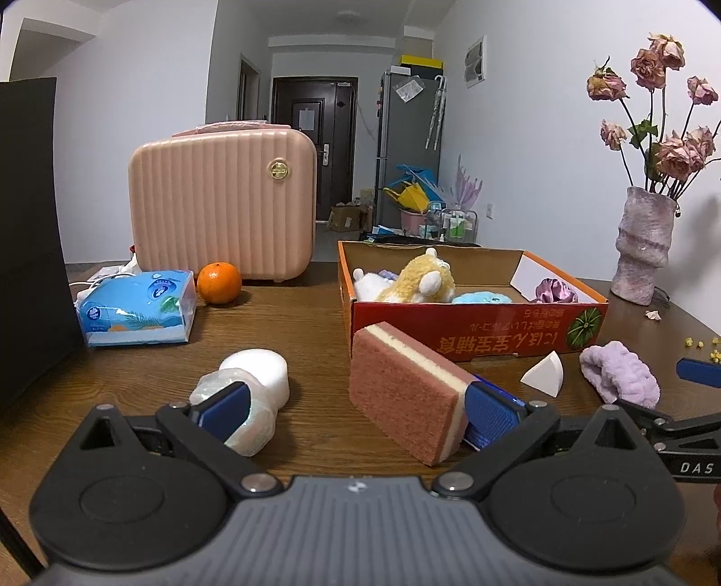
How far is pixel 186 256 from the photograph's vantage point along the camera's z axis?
476 millimetres

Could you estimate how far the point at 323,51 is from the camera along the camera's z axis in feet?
12.027

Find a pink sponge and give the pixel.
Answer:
(406, 392)

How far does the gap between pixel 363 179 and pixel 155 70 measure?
3.185 meters

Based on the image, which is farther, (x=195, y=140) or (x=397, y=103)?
(x=397, y=103)

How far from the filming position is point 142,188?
1.386ft

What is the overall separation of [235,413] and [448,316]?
23.7cm

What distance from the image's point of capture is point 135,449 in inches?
2.49

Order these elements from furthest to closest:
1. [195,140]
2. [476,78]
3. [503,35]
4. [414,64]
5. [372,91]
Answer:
[372,91] > [414,64] > [476,78] > [503,35] > [195,140]

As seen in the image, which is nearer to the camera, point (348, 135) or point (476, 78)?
point (476, 78)

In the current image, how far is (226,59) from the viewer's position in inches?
89.91

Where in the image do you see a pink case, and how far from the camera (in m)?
(223, 203), 0.448 m

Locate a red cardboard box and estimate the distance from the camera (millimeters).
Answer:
[473,327], 323 millimeters

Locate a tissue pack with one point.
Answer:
(140, 307)

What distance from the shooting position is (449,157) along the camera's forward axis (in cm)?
255.2

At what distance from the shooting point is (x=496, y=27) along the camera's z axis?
139.5 centimetres

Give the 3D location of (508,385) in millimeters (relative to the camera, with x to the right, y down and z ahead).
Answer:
(150, 84, 306)

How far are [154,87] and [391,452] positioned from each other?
3082 millimetres

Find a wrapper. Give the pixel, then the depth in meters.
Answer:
(261,418), 0.199 meters

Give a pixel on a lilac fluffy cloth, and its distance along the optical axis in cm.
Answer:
(620,377), 24.0 cm

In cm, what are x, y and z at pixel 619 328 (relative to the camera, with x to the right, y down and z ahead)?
(42.8, 4.5, 43.1)

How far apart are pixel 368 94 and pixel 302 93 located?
0.919 m

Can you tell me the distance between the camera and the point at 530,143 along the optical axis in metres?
1.321
